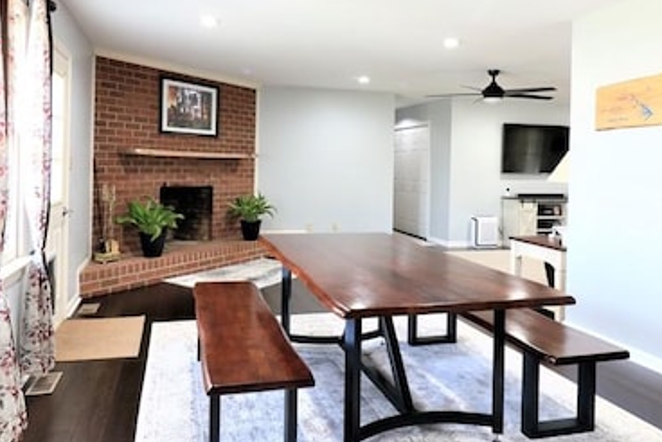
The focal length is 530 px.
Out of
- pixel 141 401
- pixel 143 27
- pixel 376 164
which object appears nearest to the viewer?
pixel 141 401

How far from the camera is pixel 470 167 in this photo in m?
8.04

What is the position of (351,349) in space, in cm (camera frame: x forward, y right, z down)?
(224, 8, 52)

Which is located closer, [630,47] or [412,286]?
[412,286]

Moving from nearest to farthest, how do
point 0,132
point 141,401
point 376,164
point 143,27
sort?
point 0,132 → point 141,401 → point 143,27 → point 376,164

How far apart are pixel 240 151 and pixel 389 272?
184 inches

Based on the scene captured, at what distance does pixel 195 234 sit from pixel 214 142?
3.81ft

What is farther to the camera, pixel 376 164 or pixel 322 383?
pixel 376 164

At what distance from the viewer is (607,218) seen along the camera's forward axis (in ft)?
11.7

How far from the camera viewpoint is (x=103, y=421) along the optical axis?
2479mm

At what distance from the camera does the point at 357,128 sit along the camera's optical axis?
25.3 ft

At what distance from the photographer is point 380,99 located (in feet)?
25.4

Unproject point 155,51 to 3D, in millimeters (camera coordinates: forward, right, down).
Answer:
(5063, -1733, -1682)

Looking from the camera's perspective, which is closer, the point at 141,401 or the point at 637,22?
the point at 141,401

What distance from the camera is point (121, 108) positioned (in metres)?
5.32

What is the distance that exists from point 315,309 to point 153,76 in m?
3.16

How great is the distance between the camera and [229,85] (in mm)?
6657

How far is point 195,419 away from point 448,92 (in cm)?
597

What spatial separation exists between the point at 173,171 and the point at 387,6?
3.51 metres

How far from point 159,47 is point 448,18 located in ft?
8.98

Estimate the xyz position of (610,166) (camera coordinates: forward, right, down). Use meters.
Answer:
(3.52, 1.82, -0.37)

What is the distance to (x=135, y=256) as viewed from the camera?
530 cm

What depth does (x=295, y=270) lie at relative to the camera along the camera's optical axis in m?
2.63
